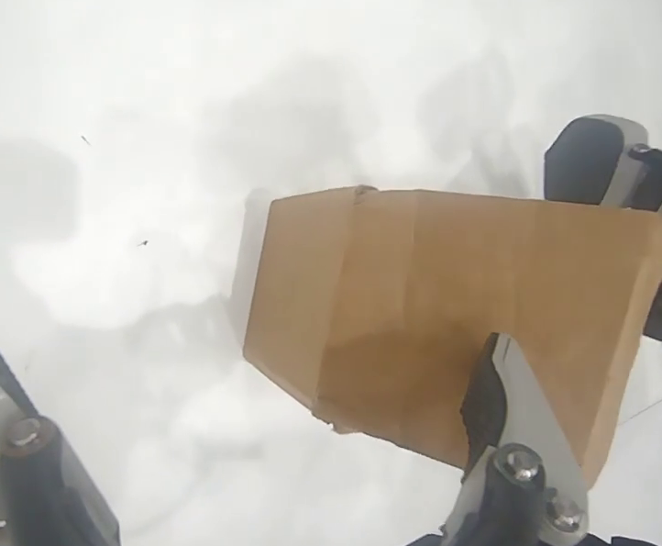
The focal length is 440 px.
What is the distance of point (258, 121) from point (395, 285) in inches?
4.48

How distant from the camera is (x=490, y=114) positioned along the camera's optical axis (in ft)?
0.909

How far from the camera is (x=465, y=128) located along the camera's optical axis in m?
0.269

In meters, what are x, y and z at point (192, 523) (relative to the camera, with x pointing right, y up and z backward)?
(-0.071, -0.130, -0.208)

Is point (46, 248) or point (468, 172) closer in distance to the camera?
point (46, 248)

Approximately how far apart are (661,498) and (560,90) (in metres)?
2.300

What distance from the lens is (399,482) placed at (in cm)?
27.4

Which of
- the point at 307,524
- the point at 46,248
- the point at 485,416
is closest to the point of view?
the point at 485,416

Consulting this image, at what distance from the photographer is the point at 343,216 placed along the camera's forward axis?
0.167 metres

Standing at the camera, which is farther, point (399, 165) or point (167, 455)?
point (399, 165)

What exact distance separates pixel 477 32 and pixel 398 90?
0.212 ft

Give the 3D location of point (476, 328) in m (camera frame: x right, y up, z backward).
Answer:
(0.042, -0.016, -0.132)

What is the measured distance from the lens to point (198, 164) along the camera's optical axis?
0.197 metres

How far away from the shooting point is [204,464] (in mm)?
209

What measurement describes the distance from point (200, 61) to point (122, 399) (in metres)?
0.155

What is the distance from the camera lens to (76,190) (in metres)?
0.173

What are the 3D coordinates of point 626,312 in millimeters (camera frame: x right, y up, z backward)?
(84, -11, -132)

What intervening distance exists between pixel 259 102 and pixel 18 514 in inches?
7.53

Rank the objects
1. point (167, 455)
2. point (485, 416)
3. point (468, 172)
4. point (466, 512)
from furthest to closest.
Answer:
point (468, 172), point (167, 455), point (485, 416), point (466, 512)

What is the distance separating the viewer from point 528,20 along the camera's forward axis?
0.285 metres

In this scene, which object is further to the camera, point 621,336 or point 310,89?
point 310,89

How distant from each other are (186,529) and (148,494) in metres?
0.031

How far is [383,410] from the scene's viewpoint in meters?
0.145
